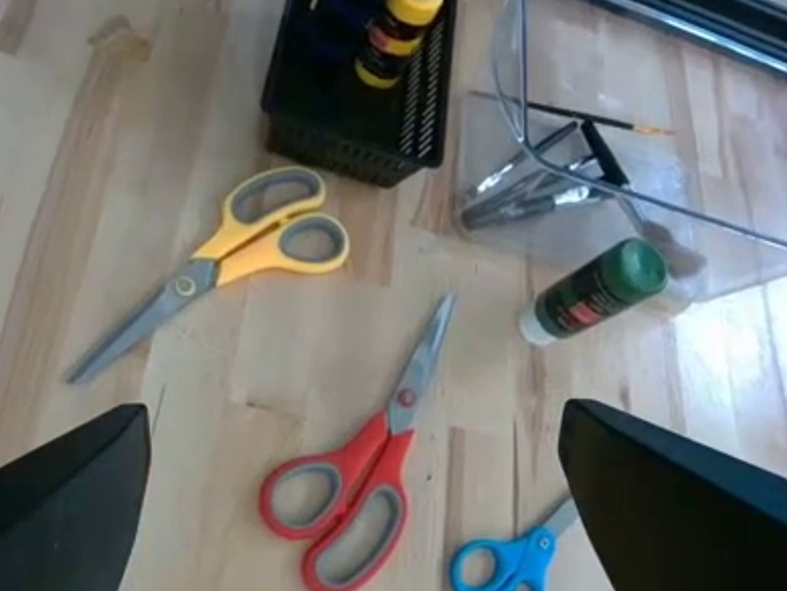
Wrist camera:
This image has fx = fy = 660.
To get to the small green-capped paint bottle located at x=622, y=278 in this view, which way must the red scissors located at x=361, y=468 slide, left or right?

Right

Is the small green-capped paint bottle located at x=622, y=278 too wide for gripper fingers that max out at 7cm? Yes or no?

No

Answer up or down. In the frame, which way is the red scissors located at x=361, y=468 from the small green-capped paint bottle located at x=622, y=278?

Down

